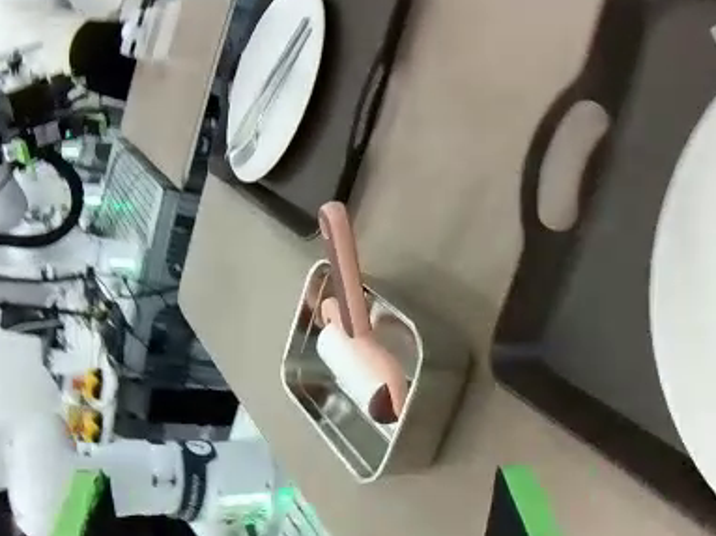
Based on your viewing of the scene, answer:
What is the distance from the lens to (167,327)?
210.9cm

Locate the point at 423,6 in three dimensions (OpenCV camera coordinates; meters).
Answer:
(0.063, -0.246, 0.605)

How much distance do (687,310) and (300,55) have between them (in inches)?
24.01

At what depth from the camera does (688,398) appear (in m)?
0.307

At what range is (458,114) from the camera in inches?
21.26

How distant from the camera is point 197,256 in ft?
3.359

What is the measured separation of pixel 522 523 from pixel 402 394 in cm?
36.1

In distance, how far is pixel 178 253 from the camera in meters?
1.972

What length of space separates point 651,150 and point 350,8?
1.495ft

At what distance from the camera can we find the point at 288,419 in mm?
698

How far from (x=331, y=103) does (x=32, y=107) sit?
1.171 feet

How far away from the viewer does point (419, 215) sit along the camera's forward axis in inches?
22.18

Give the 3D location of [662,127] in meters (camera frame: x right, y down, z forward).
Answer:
(0.179, -0.083, 0.366)

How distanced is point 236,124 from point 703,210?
0.722 m

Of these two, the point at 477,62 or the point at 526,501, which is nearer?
the point at 526,501

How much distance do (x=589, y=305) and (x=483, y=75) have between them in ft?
0.718

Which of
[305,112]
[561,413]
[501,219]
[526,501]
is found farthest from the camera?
[305,112]

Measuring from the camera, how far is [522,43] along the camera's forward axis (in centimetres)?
48.7

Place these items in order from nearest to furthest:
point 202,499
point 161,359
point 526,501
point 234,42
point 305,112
1. point 526,501
2. point 305,112
3. point 202,499
4. point 234,42
5. point 161,359

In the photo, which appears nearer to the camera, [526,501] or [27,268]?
[526,501]

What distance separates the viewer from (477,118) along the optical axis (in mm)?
519

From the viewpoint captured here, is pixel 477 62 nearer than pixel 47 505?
Yes

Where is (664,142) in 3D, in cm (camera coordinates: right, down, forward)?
(17.9, -7.4, 36.5)
